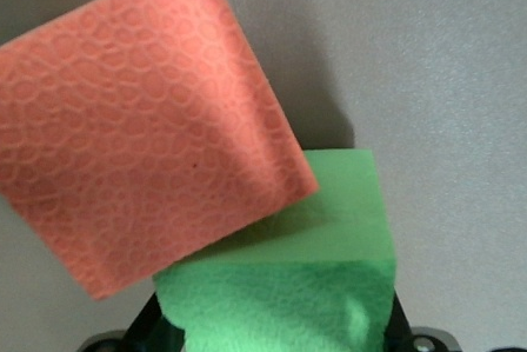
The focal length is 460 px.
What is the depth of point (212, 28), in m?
0.090
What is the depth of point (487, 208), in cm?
18.7
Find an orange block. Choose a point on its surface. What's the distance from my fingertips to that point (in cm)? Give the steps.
Where the fingertips would meet: at (276, 296), depth ≈ 16.4 cm
Orange block: at (127, 123), depth ≈ 9.4 cm
Ahead = object depth - fingertip depth = 9.4 - 16.4 = -7.0 cm
Right of the fingertips ≈ -2.6 cm
Down from the fingertips ≈ -6.1 cm
Total distance = √(ahead² + right² + down²) = √((-7.0)² + (-2.6)² + (-6.1)²) = 9.6 cm
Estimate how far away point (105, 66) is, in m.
0.090
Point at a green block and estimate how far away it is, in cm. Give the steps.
Location: (281, 307)
Edge pixels: (154, 280), (393, 280)
Span in pixels = 393 - 154 = 239 px
Physical span ≈ 5.9 cm
Depth = focal length × physical span / span in pixels = 460 × 5.9 / 239 = 11.4 cm
